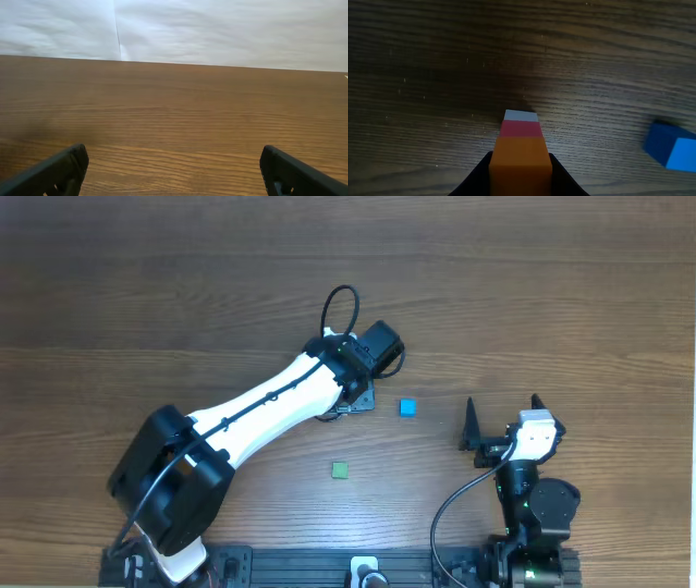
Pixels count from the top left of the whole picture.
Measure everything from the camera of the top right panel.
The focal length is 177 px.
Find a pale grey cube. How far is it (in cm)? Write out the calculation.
Pixel: (522, 115)
Edge pixels: (504, 115), (537, 117)
Size in the image = √((537 - 504)² + (117 - 115)²) = 33 px
Physical size ≈ 2.6 cm
Depth = focal length × physical size / size in the image = 177 × 2.6 / 33 = 13.9 cm
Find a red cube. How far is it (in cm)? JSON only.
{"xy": [521, 129], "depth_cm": 10.6}
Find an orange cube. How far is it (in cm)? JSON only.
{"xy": [520, 158], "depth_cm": 7.7}
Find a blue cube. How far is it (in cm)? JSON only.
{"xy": [671, 153], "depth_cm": 12.9}
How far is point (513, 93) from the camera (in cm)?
14.5
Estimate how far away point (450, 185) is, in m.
0.167
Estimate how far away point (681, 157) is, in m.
0.129
